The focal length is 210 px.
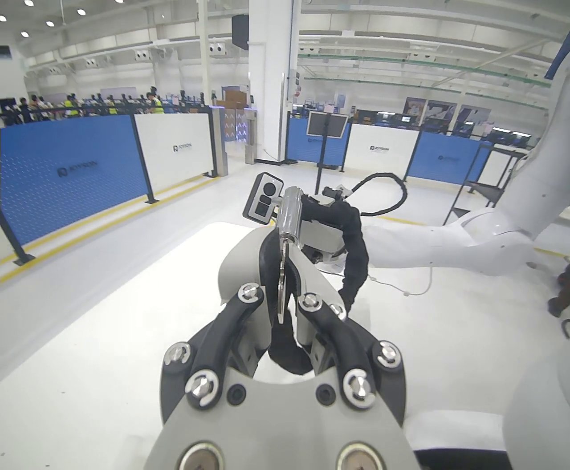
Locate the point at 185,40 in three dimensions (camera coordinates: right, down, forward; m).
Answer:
(-2.158, -4.577, 4.475)

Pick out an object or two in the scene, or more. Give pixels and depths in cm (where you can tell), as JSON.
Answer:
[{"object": "silver cylinder", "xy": [289, 214]}, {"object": "flat metal key", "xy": [281, 285], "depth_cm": 11.6}]

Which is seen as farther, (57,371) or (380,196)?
(380,196)

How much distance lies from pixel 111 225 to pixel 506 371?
340.9cm

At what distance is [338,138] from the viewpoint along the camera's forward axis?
2.29m

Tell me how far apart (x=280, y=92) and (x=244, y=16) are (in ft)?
3.99

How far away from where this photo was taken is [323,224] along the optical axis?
187mm

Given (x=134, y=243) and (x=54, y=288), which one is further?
(x=134, y=243)

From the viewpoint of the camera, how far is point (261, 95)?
370.4 centimetres

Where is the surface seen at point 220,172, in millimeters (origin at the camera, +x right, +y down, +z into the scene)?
(-1046, -1224, 3650)

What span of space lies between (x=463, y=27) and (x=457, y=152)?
245.6 centimetres

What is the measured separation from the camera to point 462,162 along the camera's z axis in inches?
130.84

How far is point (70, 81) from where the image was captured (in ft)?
17.01

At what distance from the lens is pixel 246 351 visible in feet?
0.28

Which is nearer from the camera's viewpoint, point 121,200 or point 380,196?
point 121,200

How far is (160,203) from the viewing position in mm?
2709

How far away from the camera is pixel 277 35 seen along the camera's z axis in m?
3.18

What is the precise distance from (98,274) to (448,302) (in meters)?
2.66
